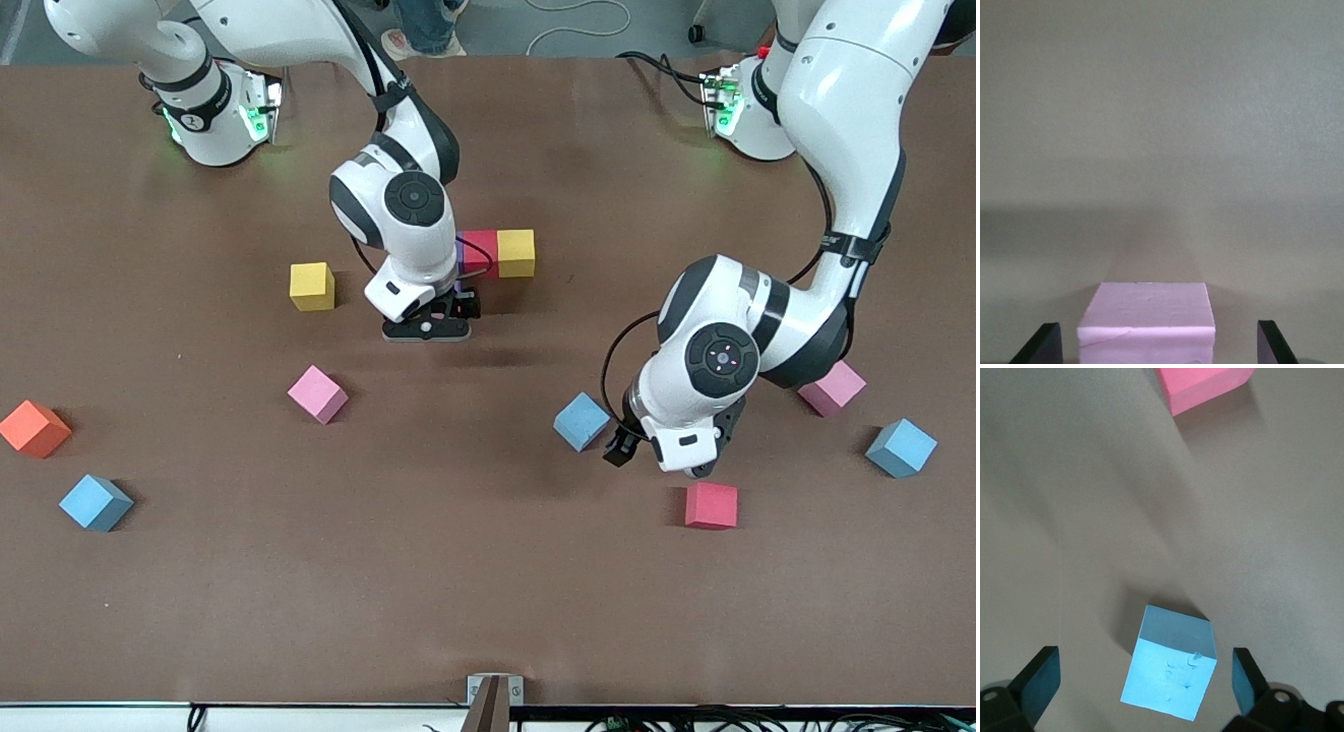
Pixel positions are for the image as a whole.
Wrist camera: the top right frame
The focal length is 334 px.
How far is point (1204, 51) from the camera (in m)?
0.190
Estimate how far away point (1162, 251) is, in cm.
20.1
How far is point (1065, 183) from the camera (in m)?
0.195
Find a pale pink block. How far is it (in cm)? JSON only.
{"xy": [1144, 351], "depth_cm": 14.1}
